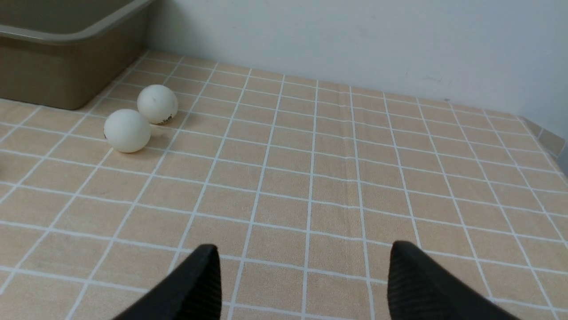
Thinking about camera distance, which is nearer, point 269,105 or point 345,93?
point 269,105

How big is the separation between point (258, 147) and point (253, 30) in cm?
20.7

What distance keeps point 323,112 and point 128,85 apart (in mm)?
236

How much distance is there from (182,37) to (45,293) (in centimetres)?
40.0

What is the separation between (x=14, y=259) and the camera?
0.889ft

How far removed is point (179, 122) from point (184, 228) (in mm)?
155

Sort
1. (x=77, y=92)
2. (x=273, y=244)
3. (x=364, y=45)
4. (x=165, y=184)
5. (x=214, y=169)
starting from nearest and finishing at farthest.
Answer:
(x=273, y=244), (x=165, y=184), (x=214, y=169), (x=77, y=92), (x=364, y=45)

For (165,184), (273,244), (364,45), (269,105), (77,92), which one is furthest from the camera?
(364,45)

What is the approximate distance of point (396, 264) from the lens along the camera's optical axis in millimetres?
110

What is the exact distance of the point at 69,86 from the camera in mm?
396

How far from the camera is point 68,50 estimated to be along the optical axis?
0.36m

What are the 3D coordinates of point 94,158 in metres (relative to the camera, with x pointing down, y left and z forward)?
(-0.008, 0.179, 0.366)

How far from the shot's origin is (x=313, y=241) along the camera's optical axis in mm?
326

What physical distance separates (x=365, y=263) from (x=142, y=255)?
0.549 ft

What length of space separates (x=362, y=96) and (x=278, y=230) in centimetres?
29.4

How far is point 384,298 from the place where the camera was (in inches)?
11.55

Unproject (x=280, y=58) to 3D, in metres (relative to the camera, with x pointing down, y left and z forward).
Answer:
(-0.152, 0.017, 0.565)

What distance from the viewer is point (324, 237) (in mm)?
331

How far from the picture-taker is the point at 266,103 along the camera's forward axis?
19.62 inches

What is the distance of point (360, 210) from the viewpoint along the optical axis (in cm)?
36.5

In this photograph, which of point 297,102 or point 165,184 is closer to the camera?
point 165,184

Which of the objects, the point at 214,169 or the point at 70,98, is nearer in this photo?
the point at 214,169

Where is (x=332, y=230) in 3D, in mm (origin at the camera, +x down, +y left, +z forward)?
(53, -34, 339)
